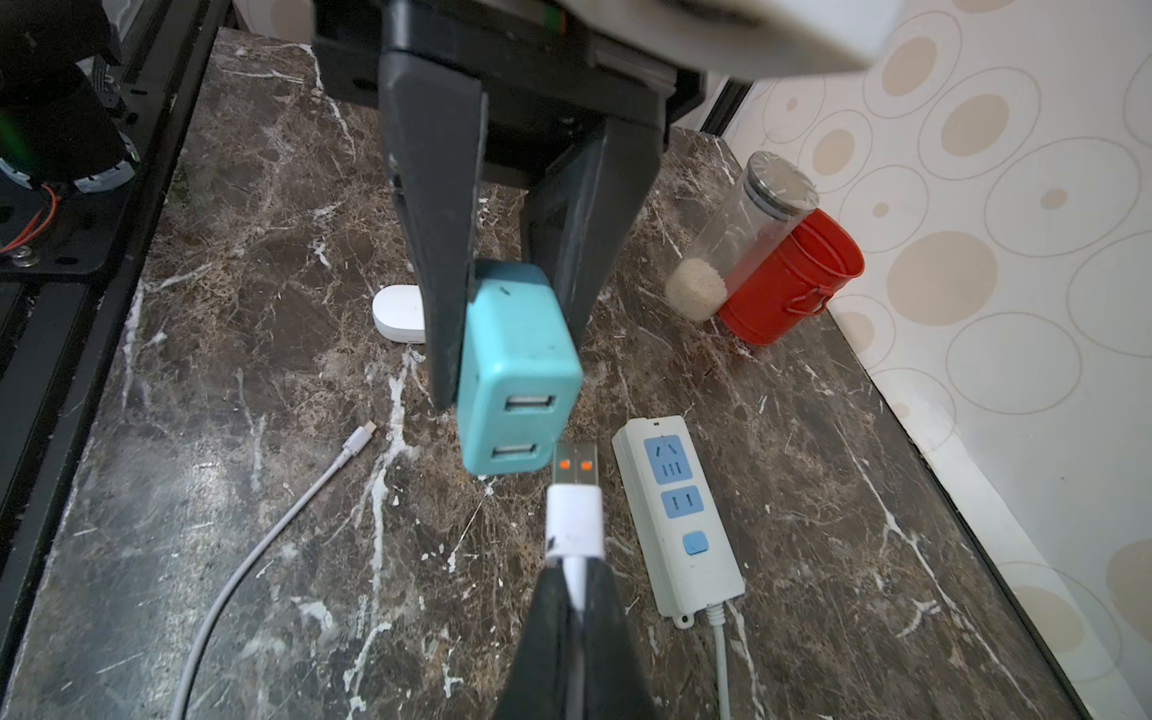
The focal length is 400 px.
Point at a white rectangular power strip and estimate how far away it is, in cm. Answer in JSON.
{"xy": [693, 573], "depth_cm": 27.6}
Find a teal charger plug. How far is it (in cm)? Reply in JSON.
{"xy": [522, 376], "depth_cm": 9.0}
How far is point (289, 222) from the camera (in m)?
0.34
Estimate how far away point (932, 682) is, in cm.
32.8
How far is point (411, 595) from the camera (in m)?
0.24
